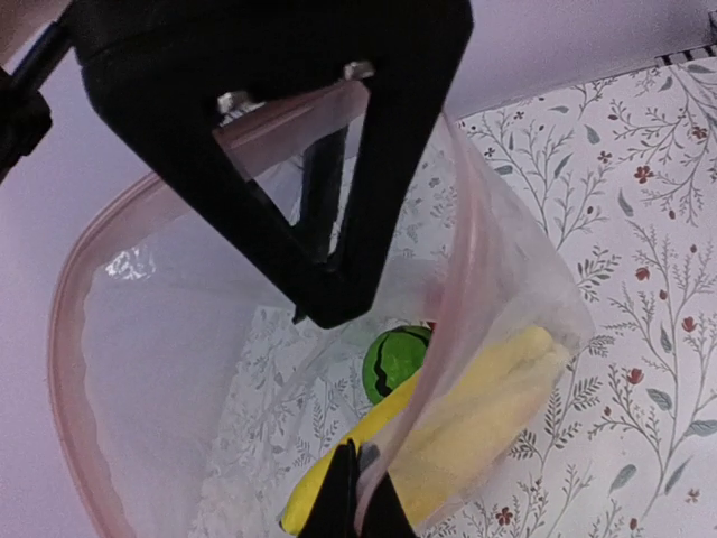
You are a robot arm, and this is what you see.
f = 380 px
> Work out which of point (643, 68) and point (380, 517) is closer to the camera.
Point (380, 517) sits closer.
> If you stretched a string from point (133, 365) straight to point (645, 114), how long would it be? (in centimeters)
About 72.8 centimeters.
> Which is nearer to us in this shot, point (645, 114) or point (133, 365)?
It's point (645, 114).
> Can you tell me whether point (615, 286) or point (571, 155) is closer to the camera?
point (615, 286)
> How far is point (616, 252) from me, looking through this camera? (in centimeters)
26.6 centimeters.
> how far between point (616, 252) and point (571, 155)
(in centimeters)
My estimate is 12.2 centimeters.
